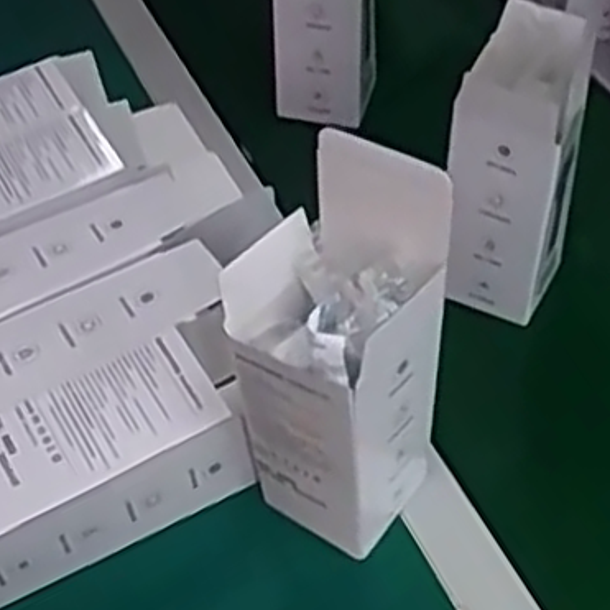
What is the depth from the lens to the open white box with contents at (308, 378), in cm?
54.5
